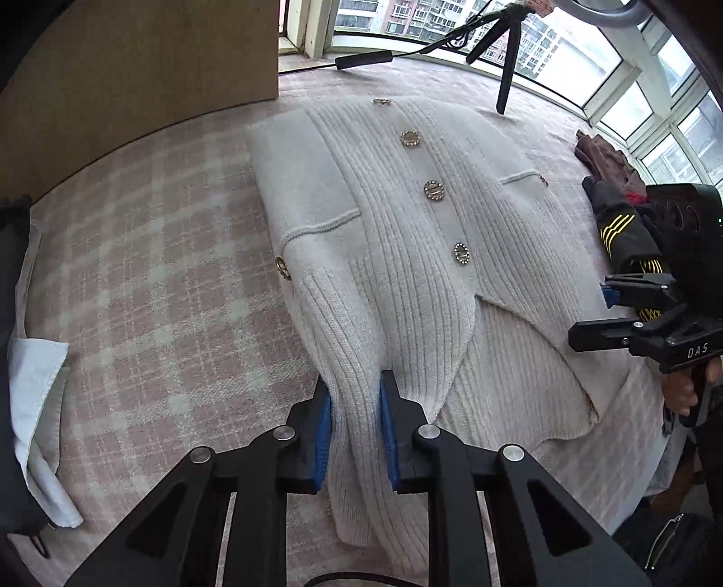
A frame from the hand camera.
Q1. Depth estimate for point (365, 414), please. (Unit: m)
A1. 0.099 m

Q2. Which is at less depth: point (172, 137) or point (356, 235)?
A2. point (356, 235)

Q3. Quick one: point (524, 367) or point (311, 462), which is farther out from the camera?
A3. point (524, 367)

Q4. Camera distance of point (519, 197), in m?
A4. 0.140 m

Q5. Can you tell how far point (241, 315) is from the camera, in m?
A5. 0.131 m

